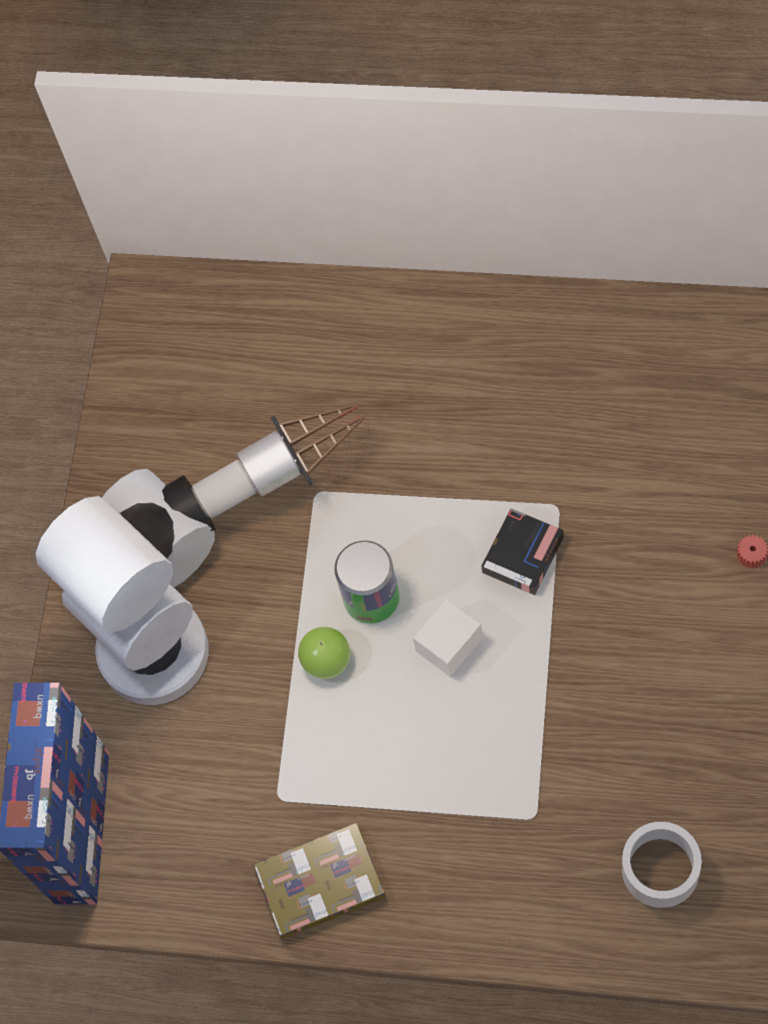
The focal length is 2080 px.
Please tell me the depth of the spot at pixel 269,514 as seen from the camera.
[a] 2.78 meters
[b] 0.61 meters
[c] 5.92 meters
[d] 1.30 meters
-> a
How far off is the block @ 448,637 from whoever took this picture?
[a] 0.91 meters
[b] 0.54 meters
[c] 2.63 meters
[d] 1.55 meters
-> c
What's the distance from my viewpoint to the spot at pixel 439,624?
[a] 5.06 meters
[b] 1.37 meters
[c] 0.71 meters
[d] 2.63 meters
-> d
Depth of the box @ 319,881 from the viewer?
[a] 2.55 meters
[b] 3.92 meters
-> a
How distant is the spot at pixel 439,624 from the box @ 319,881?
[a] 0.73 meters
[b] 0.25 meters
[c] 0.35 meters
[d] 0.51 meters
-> c
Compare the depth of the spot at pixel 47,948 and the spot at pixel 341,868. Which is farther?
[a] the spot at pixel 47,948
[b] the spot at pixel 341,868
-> a
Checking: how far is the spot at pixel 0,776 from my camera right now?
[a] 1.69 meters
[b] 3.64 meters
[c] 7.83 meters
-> b
